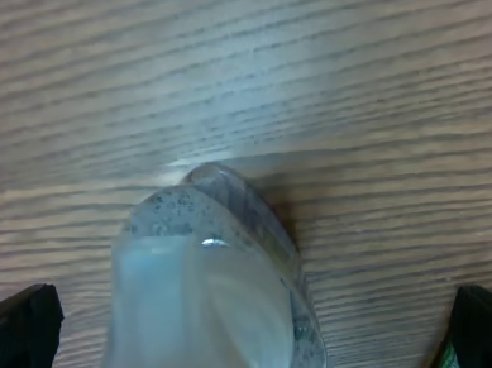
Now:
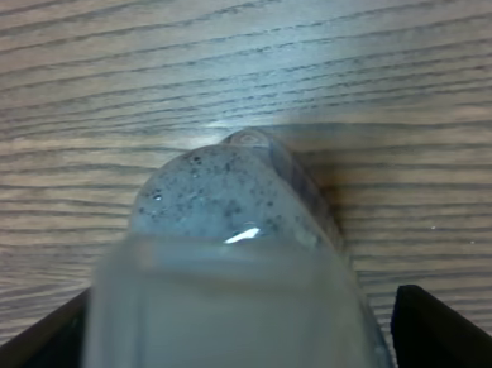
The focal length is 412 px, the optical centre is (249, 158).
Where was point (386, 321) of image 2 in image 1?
[331, 312]
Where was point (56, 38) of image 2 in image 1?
[36, 103]
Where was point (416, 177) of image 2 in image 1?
[342, 191]
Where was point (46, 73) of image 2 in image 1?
[30, 133]
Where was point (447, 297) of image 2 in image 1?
[376, 286]
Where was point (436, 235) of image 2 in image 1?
[363, 236]
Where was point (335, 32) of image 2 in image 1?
[266, 81]
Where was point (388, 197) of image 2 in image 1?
[322, 209]
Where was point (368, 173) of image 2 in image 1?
[304, 192]
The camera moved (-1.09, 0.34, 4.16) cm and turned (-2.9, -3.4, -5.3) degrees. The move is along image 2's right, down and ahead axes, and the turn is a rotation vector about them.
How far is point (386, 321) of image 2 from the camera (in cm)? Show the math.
Same point in image 1: (331, 312)
Lens distortion: small
With the camera's turn undone = (331, 312) rotated by (2.9, 3.4, 5.3) degrees = (341, 298)
Parallax in x = 341 - 386 = -45 px
Pixels from centre = 341 - 249 = 92 px
Depth = (focal length * move right - pixels from centre * move ahead) / parallax = (412 * (-1.09) - 92 * 4.16) / (-45) = (-449.08 - 382.72) / (-45) = -831.8 / (-45) = 18.5 cm
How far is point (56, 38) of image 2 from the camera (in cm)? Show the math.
Same point in image 1: (36, 103)
Lens distortion: small
With the camera's turn undone = (36, 103) rotated by (2.9, 3.4, 5.3) degrees = (71, 65)
Parallax in y = 65 - 38 = 27 px
Pixels from centre = 65 - 158 = -93 px
Depth = (focal length * move down - pixels from centre * move ahead) / parallax = (412 * 0.34 - (-93) * 4.16) / 27 = (140.08 - (-386.88)) / 27 = 526.96 / 27 = 19.5 cm
